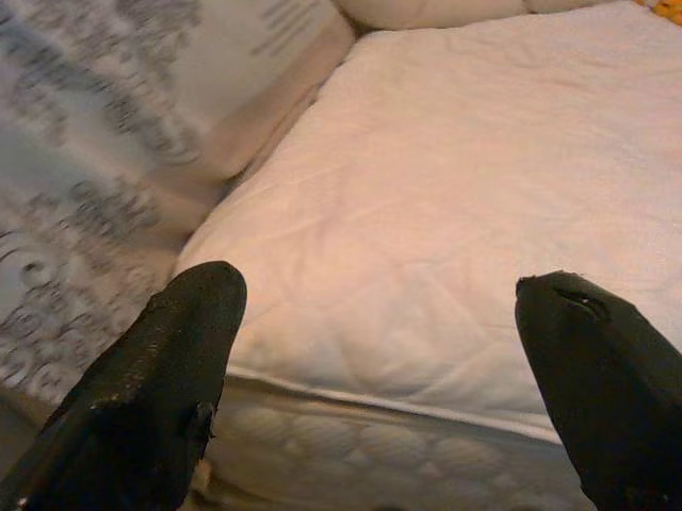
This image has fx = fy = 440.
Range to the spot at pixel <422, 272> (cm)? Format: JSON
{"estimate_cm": 43}
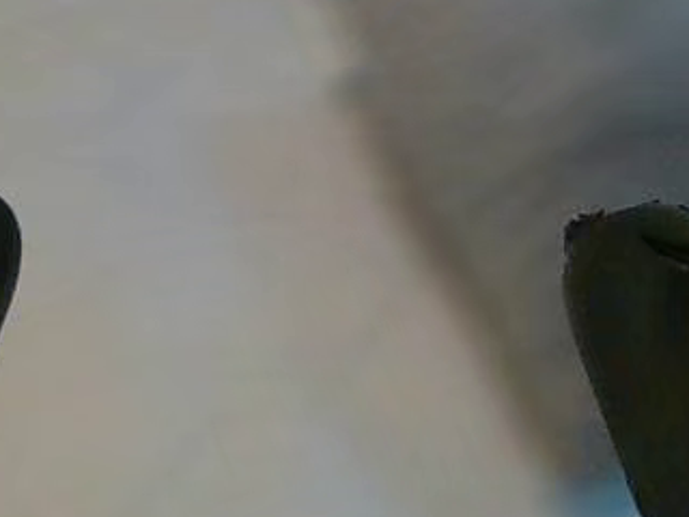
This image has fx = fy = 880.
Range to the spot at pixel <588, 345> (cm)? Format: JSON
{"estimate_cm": 11}
